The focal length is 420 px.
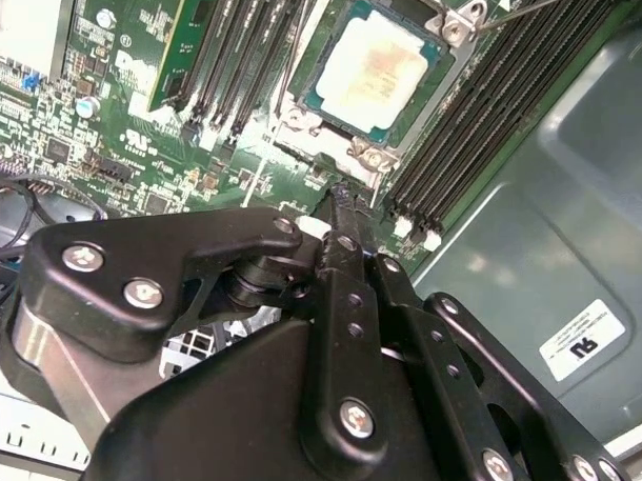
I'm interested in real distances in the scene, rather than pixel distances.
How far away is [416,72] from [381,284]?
0.123 meters

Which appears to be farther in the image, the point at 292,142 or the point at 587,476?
the point at 292,142

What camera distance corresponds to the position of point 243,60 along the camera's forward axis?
198mm

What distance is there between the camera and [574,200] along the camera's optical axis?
0.180 m

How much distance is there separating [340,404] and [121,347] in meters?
0.035

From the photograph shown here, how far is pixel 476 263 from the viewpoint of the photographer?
8.79 inches

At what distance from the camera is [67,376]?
0.064 metres

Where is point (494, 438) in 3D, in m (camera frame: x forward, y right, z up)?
(0.073, 0.030, -0.034)

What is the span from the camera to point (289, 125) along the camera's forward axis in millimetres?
212

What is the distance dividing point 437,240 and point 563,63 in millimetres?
106

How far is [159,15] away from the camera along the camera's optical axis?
0.189 meters

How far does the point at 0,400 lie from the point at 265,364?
0.747 ft

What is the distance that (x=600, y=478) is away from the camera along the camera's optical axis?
3.17 inches

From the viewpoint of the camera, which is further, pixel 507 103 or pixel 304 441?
pixel 507 103

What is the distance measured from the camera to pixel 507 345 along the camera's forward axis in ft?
0.596

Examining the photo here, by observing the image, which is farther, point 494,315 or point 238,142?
point 238,142

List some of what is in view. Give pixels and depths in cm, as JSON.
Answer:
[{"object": "cpu", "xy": [376, 66], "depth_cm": 19.5}]

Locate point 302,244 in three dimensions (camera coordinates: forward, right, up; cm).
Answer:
(12.1, -0.5, -0.1)
